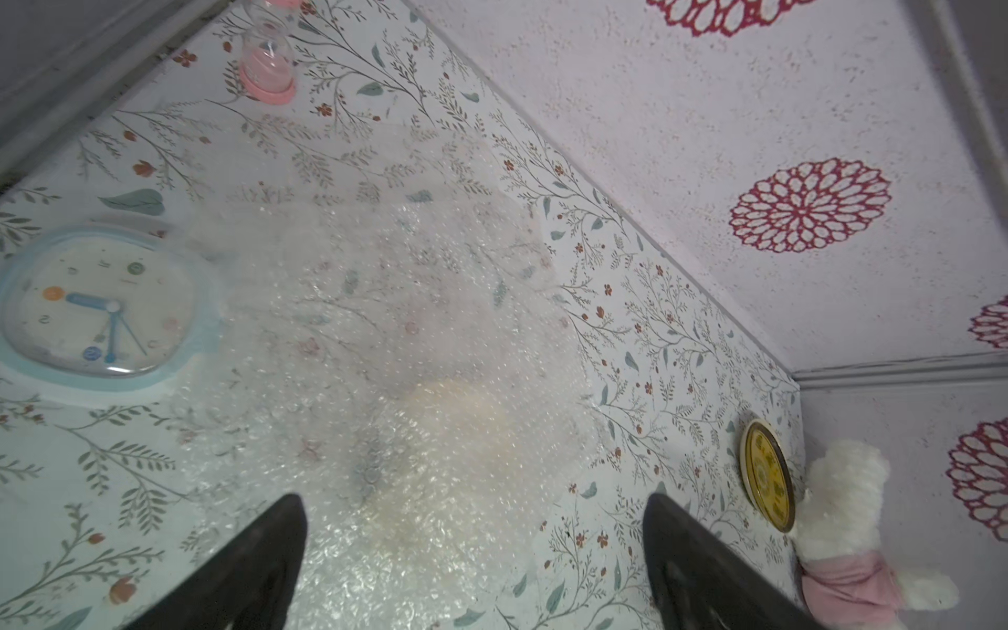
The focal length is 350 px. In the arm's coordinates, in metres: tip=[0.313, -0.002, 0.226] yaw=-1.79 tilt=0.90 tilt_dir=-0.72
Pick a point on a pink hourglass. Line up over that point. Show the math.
Pink hourglass: pixel (268, 60)
Where the gripper would land: (336, 455)
Error right in the image ≈ -0.089 m
Error up in the image ≈ 0.310 m
Image right, in the arm's axes = (cos(yaw), sin(yaw)) = (cos(-1.79), sin(-1.79)) = (-0.217, -0.976)
Image up, in the arm's axes = (-sin(yaw), cos(yaw)) = (0.976, -0.217)
Move = error right × image right + error up × image up = -0.089 × (-0.217, -0.976) + 0.310 × (0.976, -0.217) = (0.322, 0.020) m
Target = tip + move = (0.313, -0.002) + (0.322, 0.020) = (0.635, 0.018) m
Length of the move = √(0.322² + 0.020²) = 0.323 m
Lined up before the move (within 0.02 m)? 0.323 ≥ 0.02, so no
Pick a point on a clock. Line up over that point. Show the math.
Clock: pixel (103, 311)
Where the gripper would land: (336, 455)
Error right in the image ≈ -0.140 m
Error up in the image ≈ 0.081 m
Image right, in the arm's axes = (cos(yaw), sin(yaw)) = (cos(-1.79), sin(-1.79)) = (-0.217, -0.976)
Image up, in the arm's axes = (-sin(yaw), cos(yaw)) = (0.976, -0.217)
Move = error right × image right + error up × image up = -0.140 × (-0.217, -0.976) + 0.081 × (0.976, -0.217) = (0.109, 0.119) m
Target = tip + move = (0.313, -0.002) + (0.109, 0.119) = (0.422, 0.117) m
Length of the move = √(0.109² + 0.119²) = 0.161 m
Lined up before the move (within 0.02 m)? 0.161 ≥ 0.02, so no
